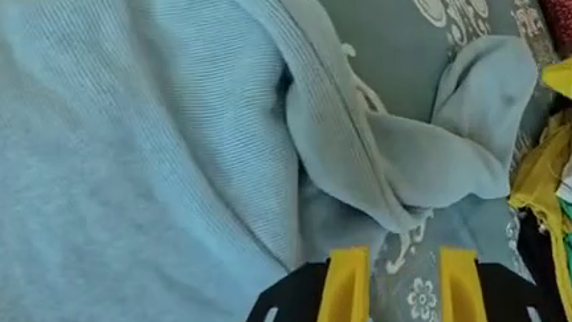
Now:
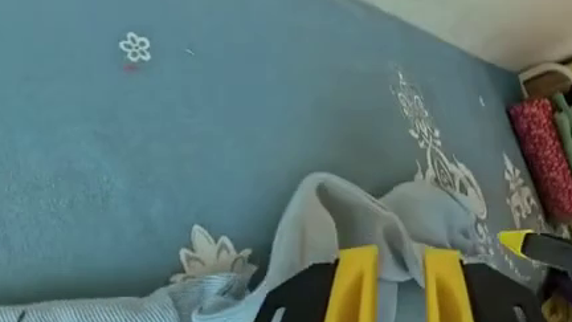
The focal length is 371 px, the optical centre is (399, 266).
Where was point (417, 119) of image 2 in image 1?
out of view
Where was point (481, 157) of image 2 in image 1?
out of view
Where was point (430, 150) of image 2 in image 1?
out of view
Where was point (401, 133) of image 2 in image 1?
out of view
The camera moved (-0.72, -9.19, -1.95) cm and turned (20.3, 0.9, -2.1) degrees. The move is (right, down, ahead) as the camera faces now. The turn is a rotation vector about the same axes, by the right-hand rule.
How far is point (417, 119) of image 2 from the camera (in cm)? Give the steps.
Same point in image 1: out of view, so can't triangulate
Depth by eye ≈ 44.6 cm
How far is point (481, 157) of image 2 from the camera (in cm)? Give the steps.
Same point in image 1: out of view, so can't triangulate
Depth by eye ≈ 61.3 cm
